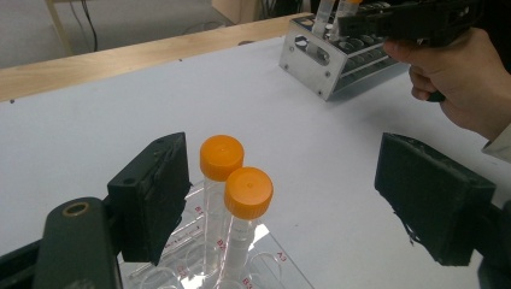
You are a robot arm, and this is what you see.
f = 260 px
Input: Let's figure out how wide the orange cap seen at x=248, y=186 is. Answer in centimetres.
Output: 2.0 cm
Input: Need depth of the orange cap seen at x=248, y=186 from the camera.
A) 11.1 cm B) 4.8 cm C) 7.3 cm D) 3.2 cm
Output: A) 11.1 cm
